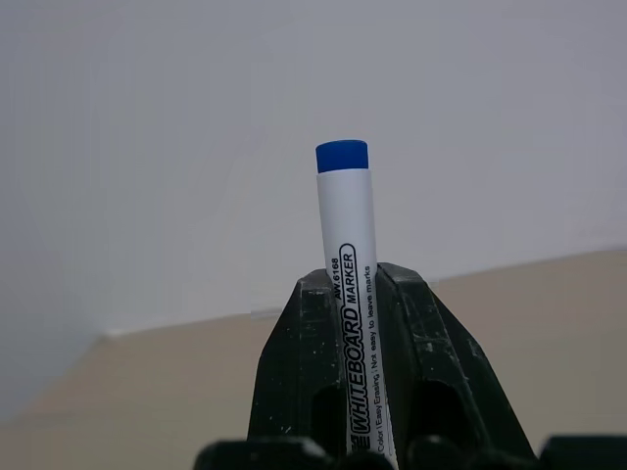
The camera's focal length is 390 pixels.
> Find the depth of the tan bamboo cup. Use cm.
can't see any tan bamboo cup
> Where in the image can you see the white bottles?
not in the image
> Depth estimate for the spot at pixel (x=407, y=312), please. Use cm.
7.0 centimetres
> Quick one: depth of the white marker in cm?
9.1 centimetres
